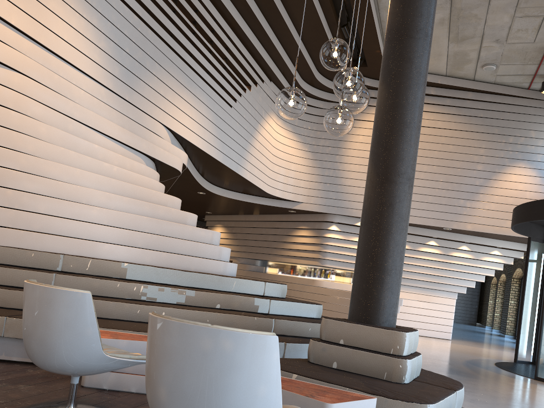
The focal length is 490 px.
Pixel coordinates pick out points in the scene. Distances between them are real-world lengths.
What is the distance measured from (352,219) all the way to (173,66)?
6.36 m

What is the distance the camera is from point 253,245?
46.5ft

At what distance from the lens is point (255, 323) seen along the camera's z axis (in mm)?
4876

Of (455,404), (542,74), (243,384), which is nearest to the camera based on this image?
(243,384)

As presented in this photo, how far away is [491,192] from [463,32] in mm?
3765

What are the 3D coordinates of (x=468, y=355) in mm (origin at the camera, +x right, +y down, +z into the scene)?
(3843, 2954, 9367)

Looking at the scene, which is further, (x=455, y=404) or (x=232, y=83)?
(x=232, y=83)

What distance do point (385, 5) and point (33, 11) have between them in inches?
257

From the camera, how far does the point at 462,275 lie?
41.7 ft

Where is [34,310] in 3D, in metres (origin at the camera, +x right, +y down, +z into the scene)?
(-1.25, 0.56, 2.50)

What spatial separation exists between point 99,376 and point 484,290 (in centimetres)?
2685

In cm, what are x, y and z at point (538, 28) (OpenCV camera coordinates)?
(485, -317, 939)

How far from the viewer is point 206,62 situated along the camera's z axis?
8.05 m

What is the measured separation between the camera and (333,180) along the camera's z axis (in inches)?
471

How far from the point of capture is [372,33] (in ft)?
32.7

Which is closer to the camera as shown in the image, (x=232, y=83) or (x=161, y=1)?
(x=161, y=1)

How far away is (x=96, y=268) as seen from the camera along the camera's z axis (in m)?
4.70

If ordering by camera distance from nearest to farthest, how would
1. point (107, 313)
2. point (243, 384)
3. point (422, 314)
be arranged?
point (243, 384) < point (107, 313) < point (422, 314)

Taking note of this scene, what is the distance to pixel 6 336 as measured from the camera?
12.2 ft

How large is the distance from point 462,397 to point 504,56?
29.4ft

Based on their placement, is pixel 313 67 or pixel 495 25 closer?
pixel 495 25

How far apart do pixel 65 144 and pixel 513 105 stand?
410 inches

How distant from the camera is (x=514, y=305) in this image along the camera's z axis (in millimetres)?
17936
